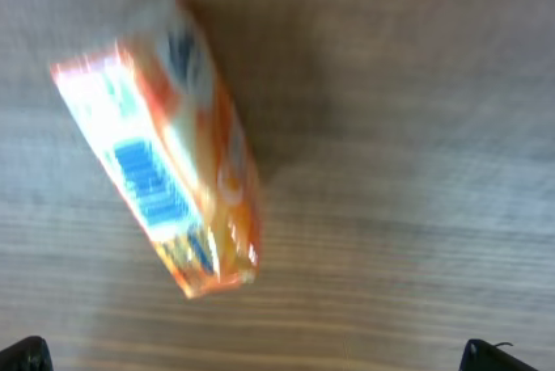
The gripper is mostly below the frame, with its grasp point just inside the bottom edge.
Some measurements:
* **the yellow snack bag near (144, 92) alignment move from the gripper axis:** Left 24 mm; up 55 mm
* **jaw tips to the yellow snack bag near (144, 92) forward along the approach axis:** 1 inch
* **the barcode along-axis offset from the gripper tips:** 1 inch
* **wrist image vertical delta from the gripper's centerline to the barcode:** Up 1 inch
